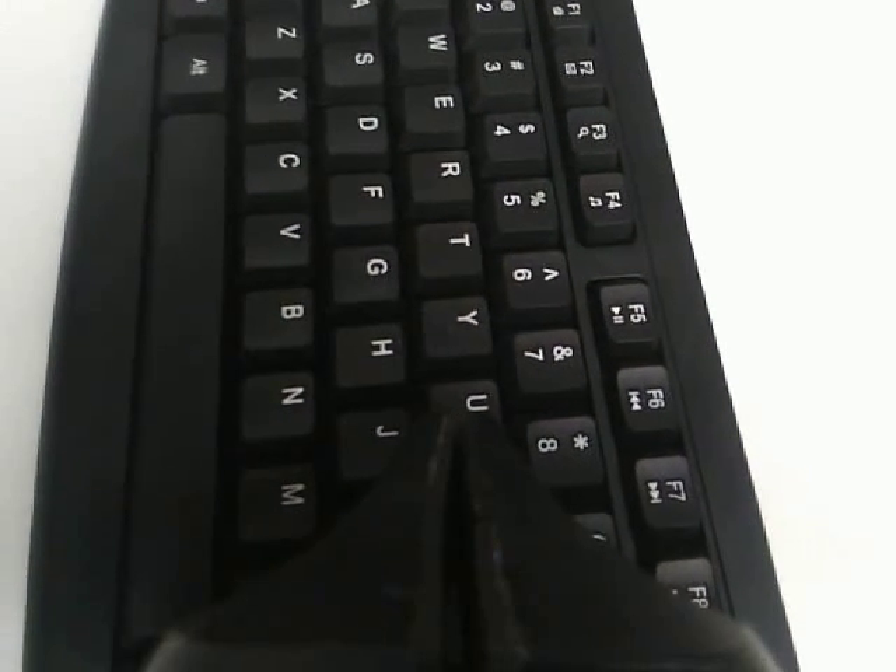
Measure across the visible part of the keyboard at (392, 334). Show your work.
Actual size ≈ 14.2 cm
Endpoints: (53, 336), (711, 334)
Apparent size = √((711 − 53)² + (336 − 334)²) = 658 px
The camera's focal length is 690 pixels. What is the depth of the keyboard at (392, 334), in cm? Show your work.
Distance = focal length × actual size ÷ apparent size = 690 × 14.2 ÷ 658 = 14.9 cm
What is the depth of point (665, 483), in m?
0.138
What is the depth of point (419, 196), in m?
0.159
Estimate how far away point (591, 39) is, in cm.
18.1
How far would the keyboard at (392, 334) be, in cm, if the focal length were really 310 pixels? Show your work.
Distance = focal length × actual size ÷ apparent size = 310 × 14.2 ÷ 658 = 6.7 cm
